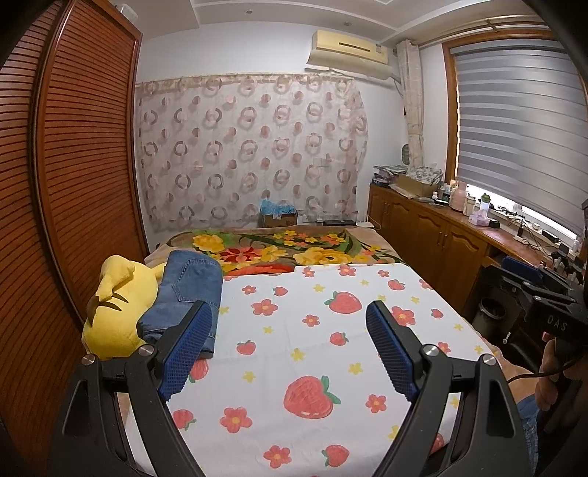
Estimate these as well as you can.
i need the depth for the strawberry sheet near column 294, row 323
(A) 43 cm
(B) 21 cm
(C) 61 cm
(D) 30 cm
A
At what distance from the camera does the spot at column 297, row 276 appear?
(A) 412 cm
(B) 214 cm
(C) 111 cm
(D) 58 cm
D
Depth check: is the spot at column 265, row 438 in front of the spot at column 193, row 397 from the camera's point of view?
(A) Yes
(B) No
A
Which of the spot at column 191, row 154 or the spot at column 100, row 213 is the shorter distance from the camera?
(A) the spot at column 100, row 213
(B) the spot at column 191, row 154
A
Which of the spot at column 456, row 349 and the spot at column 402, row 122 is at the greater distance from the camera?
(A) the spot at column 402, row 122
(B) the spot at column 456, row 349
A
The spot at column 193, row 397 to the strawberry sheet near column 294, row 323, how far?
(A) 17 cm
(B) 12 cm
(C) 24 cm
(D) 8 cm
C
